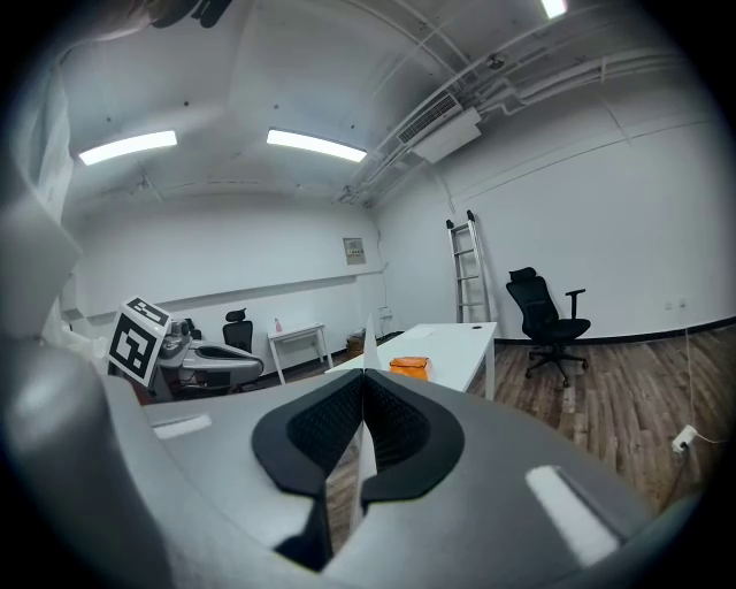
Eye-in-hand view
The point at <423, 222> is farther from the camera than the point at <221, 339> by 0.69 meters.
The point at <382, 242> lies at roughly 3.46 meters from the camera.
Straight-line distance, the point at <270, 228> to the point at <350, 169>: 1.60 meters.
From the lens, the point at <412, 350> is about 0.85 meters away.
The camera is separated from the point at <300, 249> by 2.64 meters.
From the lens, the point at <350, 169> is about 2.51 meters away.
